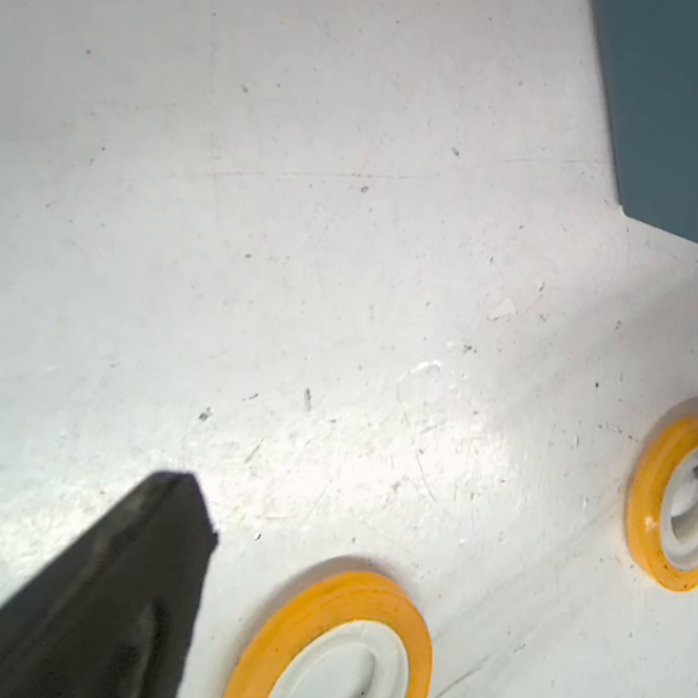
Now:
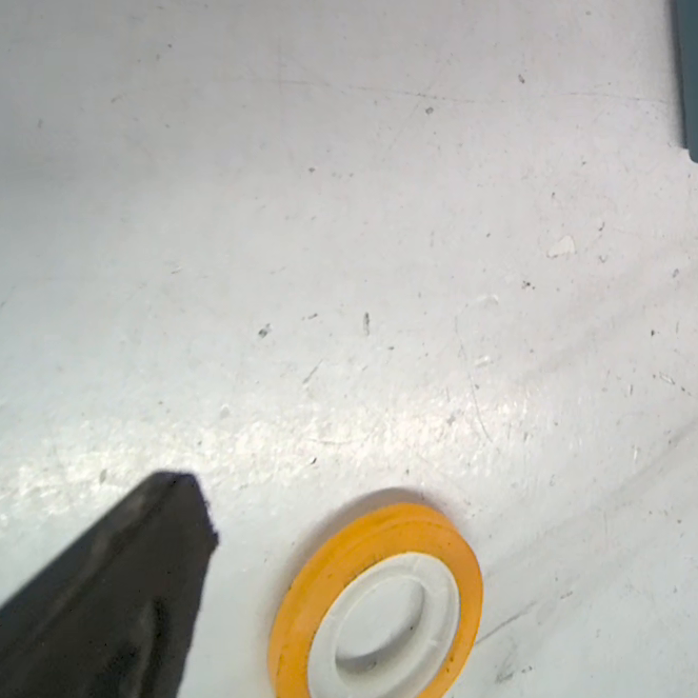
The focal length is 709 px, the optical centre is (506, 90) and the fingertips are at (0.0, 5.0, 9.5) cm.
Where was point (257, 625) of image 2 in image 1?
out of view
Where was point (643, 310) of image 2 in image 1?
[587, 363]
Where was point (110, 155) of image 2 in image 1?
[46, 257]
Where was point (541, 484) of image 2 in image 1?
[489, 541]
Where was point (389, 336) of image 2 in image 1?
[330, 409]
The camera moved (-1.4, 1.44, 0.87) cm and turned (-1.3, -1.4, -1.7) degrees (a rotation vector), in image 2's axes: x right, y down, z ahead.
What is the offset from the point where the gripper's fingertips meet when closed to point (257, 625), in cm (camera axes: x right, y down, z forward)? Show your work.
In image 1: out of view, so can't triangulate
Depth by eye ≈ 16.7 cm
Right of the camera ≈ -5.9 cm
Down from the camera ≈ 11.9 cm
From the fingertips = (right, down, depth) − fingertips = (-5.9, 11.9, 16.7) − (0.0, 5.0, 9.5) = (-5.9, 6.9, 7.2) cm
Would the fingertips close on that exact spot? no
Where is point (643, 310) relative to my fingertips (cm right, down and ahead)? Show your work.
In image 1: (587, 363)
Lens distortion: small
With the camera's turn undone = (587, 363) rotated by (1.3, 1.4, 1.7) degrees = (596, 348)
Disparity in x = 596 − 643 = -47 px
Pixels from centre = 596 − 506 = 90 px
Depth = (focal length × move right − pixels from centre × move ahead) ÷ disparity = (709 × (-1.4) − 90 × 0.87) ÷ (-47) = (-992.6 − 78.3) ÷ (-47) = -1070.9 ÷ (-47) = 22.8 cm
Right of the camera ≈ 4.4 cm
Down from the camera ≈ 6.6 cm
From the fingertips = (right, down, depth) − fingertips = (4.4, 6.6, 22.8) − (0.0, 5.0, 9.5) = (4.4, 1.6, 13.3) cm
Would the fingertips close on that exact spot? no
